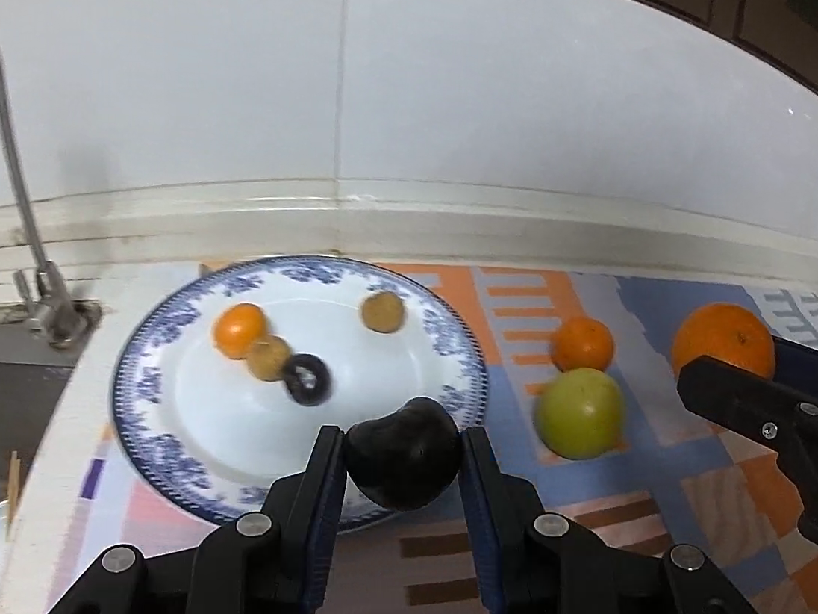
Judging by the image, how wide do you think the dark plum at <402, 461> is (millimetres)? 29 millimetres.
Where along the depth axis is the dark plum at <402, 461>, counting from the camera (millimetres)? 105 millimetres.
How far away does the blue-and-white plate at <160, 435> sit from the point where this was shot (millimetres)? 206 millimetres.
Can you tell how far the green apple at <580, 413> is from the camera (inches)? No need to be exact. 8 inches.
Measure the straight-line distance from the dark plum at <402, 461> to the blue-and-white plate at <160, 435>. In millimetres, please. 161 millimetres.
